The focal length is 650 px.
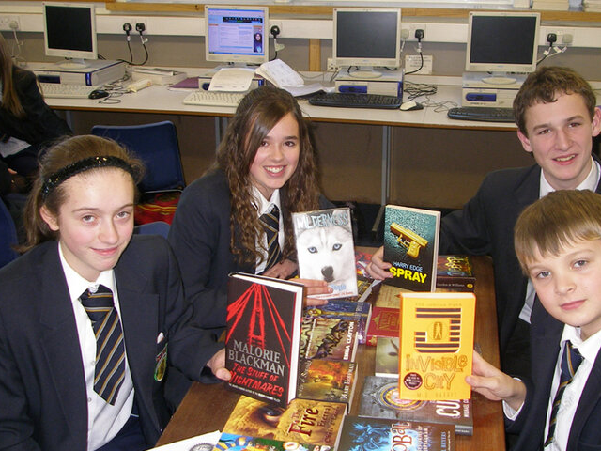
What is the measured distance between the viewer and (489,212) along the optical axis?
2107mm

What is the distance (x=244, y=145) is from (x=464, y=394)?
3.30ft

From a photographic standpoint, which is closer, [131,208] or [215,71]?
[131,208]

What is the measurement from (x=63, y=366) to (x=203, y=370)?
31 cm

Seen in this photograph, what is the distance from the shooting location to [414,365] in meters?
1.30

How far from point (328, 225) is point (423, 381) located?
1.76 feet

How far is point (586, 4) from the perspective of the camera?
403 centimetres

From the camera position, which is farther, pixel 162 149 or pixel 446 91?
pixel 446 91

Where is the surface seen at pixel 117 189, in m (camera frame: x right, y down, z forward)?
(-0.41, -0.08, 1.48)

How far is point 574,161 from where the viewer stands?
1.91m

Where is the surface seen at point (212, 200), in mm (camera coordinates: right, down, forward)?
(-264, -75, 1952)

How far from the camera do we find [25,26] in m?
4.89

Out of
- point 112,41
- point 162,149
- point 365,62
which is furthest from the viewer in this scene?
point 112,41

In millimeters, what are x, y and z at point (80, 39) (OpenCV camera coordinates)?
(-1471, -1240, 4363)

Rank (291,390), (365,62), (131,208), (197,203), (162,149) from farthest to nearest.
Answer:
(365,62) > (162,149) > (197,203) > (131,208) > (291,390)

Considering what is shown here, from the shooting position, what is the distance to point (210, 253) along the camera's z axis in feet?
6.49

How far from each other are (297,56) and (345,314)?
3.23 metres

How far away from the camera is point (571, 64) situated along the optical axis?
4191 millimetres

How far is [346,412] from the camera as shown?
129 centimetres

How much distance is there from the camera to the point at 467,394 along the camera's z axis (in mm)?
1314

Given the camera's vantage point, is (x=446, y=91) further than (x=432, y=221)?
Yes

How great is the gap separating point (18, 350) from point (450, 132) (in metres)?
3.53

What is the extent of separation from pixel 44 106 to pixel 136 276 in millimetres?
2482
